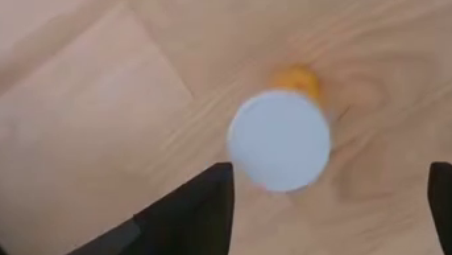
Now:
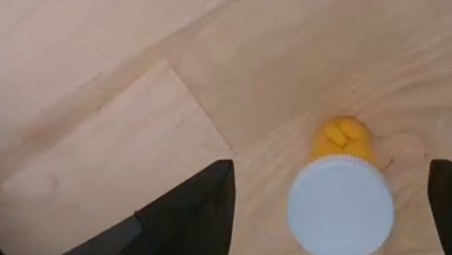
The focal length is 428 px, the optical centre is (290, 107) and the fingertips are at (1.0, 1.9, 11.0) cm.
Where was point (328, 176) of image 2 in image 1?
[275, 103]
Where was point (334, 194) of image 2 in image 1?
[280, 120]
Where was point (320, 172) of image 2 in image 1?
[265, 102]
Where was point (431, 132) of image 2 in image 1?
[387, 81]
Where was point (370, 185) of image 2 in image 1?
[310, 116]
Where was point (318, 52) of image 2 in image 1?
out of view
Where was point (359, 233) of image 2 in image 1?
[299, 162]
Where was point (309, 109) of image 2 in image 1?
[266, 55]
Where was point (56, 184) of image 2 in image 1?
[13, 128]
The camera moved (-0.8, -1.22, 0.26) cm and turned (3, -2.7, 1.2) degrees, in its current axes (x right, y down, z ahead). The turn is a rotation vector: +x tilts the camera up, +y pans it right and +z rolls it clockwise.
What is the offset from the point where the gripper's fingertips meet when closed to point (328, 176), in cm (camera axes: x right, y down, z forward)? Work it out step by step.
Same point in image 1: (275, 103)
Lens distortion: small
Corrected for the turn = (275, 103) rotated by (-3, 2.7, -1.2) degrees = (295, 126)
Parallax in y = 126 - 176 = -50 px
Pixels from centre = 126 - 107 = 19 px
Depth = (focal length * move down - pixels from centre * move ahead) / parallax = (428 * (-1.22) - 19 * 0.26) / (-50) = (-522.16 - 4.94) / (-50) = -527.1 / (-50) = 10.5 cm
Right of the camera = (x - centre x) * depth / focal length = (328 - 290) * 10.5 / 428 = 0.9 cm
Down from the camera = (y - centre y) * depth / focal length = (176 - 107) * 10.5 / 428 = 1.7 cm
From the fingertips = (right, down, depth) - fingertips = (0.9, 1.7, 10.5) - (1.0, 1.9, 11.0) = (-0.1, -0.2, -0.5) cm
Between the fingers? yes
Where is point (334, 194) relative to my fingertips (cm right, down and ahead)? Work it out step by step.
Same point in image 1: (280, 120)
Lens distortion: small
Corrected for the turn = (280, 120) rotated by (-3, 2.7, -1.2) degrees = (301, 142)
Parallax in y = 142 - 194 = -52 px
Pixels from centre = 142 - 107 = 35 px
Depth = (focal length * move down - pixels from centre * move ahead) / parallax = (428 * (-1.22) - 35 * 0.26) / (-52) = (-522.16 - 9.1) / (-52) = -531.26 / (-52) = 10.2 cm
Right of the camera = (x - centre x) * depth / focal length = (334 - 290) * 10.2 / 428 = 1.0 cm
Down from the camera = (y - centre y) * depth / focal length = (194 - 107) * 10.2 / 428 = 2.1 cm
From the fingertips = (right, down, depth) - fingertips = (1.0, 2.1, 10.2) - (1.0, 1.9, 11.0) = (0.0, 0.2, -0.8) cm
Between the fingers? yes
